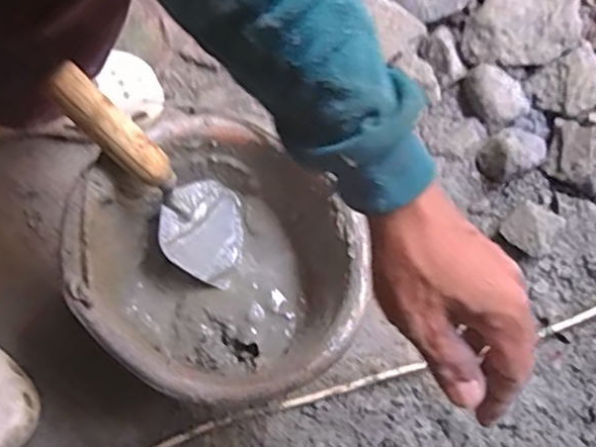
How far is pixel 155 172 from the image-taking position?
52.2 cm

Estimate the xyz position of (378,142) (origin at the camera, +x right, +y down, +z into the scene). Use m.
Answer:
(0.039, -0.039, 0.299)

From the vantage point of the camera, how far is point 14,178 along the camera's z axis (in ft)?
2.241

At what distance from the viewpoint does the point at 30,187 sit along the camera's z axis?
2.245ft

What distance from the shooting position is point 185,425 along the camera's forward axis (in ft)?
2.067

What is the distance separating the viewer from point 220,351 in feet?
1.932

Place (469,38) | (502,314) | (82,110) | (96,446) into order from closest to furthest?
(502,314), (82,110), (96,446), (469,38)

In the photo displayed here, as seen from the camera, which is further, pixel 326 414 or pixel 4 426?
pixel 326 414

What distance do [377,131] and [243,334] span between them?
1.122 ft

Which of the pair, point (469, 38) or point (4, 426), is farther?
point (469, 38)

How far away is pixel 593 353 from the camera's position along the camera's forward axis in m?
0.659

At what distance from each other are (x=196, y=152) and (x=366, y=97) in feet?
1.016

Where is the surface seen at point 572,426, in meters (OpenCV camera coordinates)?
(0.276, 0.204, 0.634)

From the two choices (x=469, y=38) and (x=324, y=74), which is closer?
(x=324, y=74)

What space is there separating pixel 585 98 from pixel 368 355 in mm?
379

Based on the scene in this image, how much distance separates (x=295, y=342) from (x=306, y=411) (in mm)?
98

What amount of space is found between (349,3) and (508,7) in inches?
20.39

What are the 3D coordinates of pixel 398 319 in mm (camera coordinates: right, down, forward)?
(54, 51, 336)

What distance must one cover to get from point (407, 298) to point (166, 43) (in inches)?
22.04

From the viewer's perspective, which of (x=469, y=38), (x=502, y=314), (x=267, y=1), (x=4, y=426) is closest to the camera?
(x=267, y=1)

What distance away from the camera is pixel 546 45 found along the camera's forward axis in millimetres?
726

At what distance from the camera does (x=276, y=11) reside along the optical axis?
0.285 m

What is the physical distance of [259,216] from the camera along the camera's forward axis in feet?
2.029
